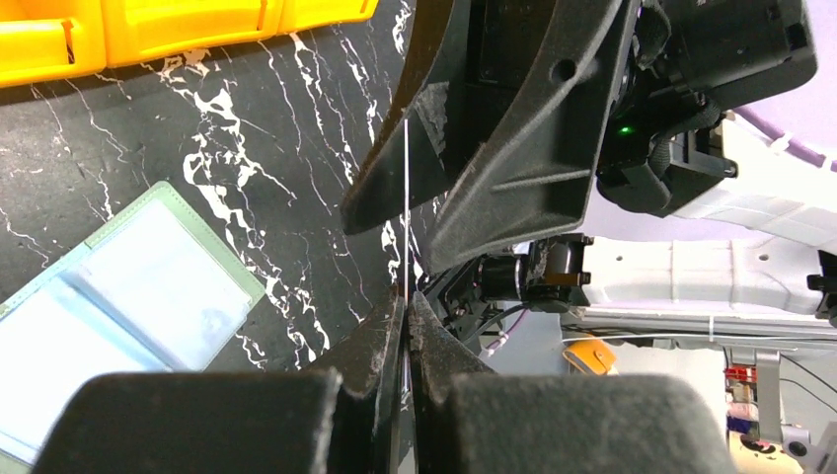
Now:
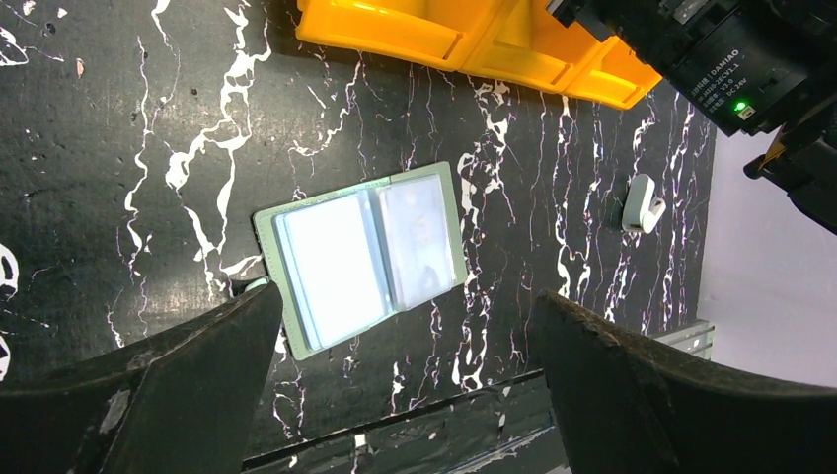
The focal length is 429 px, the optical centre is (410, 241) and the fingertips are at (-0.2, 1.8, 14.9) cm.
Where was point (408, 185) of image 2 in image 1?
[118, 236]
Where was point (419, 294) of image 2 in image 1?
[209, 346]
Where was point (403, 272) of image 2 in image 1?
[171, 338]
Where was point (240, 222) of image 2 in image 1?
out of view
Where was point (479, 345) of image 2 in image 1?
[318, 339]
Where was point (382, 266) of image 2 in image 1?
[140, 345]
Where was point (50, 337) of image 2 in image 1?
out of view
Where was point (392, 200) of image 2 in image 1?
[106, 266]
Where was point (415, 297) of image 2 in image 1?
[204, 353]
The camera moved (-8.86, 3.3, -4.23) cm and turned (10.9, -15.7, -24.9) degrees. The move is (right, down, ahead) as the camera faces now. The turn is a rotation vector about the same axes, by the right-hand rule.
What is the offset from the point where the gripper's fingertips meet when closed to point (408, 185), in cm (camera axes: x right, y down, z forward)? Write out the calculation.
Match in image 1: (118, 236)
Lens distortion: small
Corrected for the turn = (118, 236) rotated by (-10.9, 15.7, 24.9) degrees = (273, 228)
Shift in x = 273 - 408 = -135 px
Pixels from centre = 273 - 410 = -137 px
Depth = (focal length × move right - pixels from centre × move ahead) / shift = (429 × (-8.86) - (-137) × (-4.23)) / (-135) = (-3800.94 - 579.51) / (-135) = -4380.45 / (-135) = 32.4 cm
Right of the camera = (x - centre x) × depth / focal length = (408 - 410) × 32.4 / 429 = -0.2 cm
Down from the camera = (y - centre y) × depth / focal length = (185 - 241) × 32.4 / 429 = -4.2 cm
From the fingertips = (right, down, depth) - fingertips = (-0.2, -4.2, 32.4) - (-0.2, 1.8, 14.9) = (0.0, -6.0, 17.5) cm
Between the fingers? no
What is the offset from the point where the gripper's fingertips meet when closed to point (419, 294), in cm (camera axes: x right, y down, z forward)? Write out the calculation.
Match in image 1: (209, 346)
Lens distortion: small
Corrected for the turn = (209, 346) rotated by (-10.9, 15.7, 24.9) degrees = (290, 353)
Shift in x = 290 - 419 = -129 px
Pixels from centre = 290 - 410 = -120 px
Depth = (focal length × move right - pixels from centre × move ahead) / shift = (429 × (-8.86) - (-120) × (-4.23)) / (-129) = (-3800.94 - 507.6) / (-129) = -4308.54 / (-129) = 33.4 cm
Right of the camera = (x - centre x) × depth / focal length = (419 - 410) × 33.4 / 429 = 0.7 cm
Down from the camera = (y - centre y) × depth / focal length = (294 - 241) × 33.4 / 429 = 4.1 cm
From the fingertips = (right, down, depth) - fingertips = (0.7, 4.1, 33.4) - (-0.2, 1.8, 14.9) = (0.9, 2.3, 18.5) cm
Between the fingers? no
